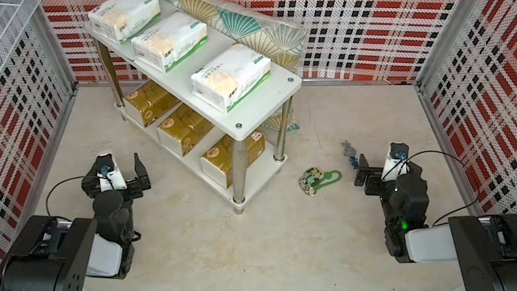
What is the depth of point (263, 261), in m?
0.87
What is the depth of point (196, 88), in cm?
70.6
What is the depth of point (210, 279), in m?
0.84
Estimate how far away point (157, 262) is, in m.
0.88
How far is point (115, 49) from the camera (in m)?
0.83
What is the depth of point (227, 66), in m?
0.70
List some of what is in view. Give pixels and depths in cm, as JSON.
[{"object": "fan pattern cushion", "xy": [284, 40], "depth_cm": 80.8}, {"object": "green sloth figure keychain", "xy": [313, 179], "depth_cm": 98.9}]
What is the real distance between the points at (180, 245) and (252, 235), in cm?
17.6
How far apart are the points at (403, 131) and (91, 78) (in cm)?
101.9
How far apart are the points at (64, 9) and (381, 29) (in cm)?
93.9
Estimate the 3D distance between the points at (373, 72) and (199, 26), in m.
0.72
